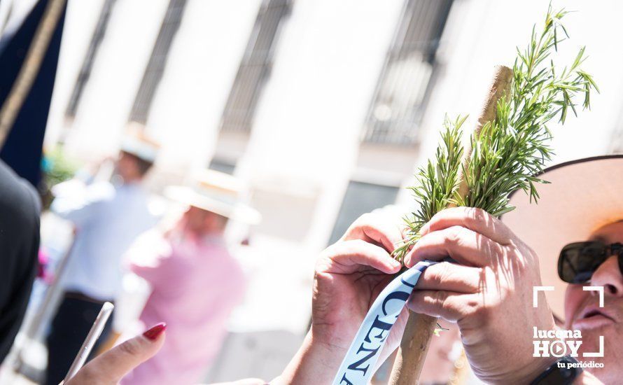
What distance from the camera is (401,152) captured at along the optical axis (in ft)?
23.6

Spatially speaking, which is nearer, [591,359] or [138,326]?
[591,359]

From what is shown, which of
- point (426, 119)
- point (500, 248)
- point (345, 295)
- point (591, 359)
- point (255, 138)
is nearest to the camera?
point (500, 248)

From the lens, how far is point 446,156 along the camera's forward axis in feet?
2.74

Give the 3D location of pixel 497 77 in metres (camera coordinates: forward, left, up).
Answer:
(0.78, -0.23, 0.14)

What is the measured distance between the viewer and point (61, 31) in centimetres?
197

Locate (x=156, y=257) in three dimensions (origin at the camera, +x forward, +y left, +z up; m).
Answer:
(2.84, 0.71, -0.30)

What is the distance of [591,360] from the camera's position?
1.15 m

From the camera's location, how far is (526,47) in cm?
84

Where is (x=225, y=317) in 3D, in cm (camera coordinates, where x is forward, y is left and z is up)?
(307, 42, -61)

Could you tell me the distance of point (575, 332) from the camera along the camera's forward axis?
1.23 metres

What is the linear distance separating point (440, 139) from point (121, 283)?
9.75ft

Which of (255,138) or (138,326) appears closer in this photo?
(138,326)

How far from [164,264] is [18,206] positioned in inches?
57.9

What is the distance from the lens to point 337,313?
970 millimetres

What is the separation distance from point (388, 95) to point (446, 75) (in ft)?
2.91

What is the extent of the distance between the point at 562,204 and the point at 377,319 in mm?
814

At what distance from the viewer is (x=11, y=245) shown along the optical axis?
1.38 metres

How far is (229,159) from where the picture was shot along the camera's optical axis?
988 cm

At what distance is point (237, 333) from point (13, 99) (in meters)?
2.99

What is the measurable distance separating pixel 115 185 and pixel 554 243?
2952mm

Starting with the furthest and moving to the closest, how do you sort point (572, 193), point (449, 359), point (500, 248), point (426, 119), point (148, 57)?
point (148, 57)
point (426, 119)
point (449, 359)
point (572, 193)
point (500, 248)

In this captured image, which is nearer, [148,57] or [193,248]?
[193,248]
